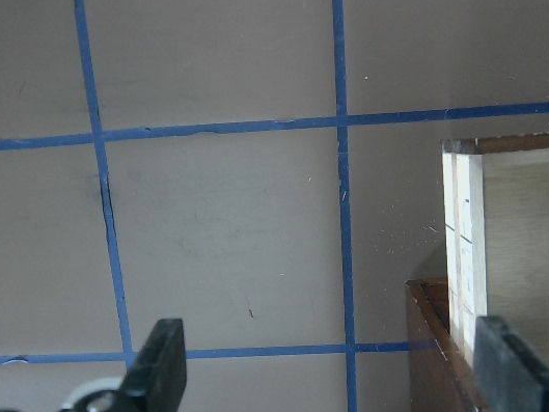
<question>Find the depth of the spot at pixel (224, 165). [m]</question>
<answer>It's about 0.482 meters away.</answer>
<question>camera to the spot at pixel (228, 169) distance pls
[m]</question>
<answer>0.482 meters or so.</answer>
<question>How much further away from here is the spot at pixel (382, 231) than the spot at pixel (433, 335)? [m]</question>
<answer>The spot at pixel (382, 231) is farther by 0.101 meters.</answer>
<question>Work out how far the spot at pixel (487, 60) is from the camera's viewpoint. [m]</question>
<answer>Maybe 0.442 meters.</answer>
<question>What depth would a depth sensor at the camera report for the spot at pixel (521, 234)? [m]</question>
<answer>Looks like 0.350 meters.</answer>
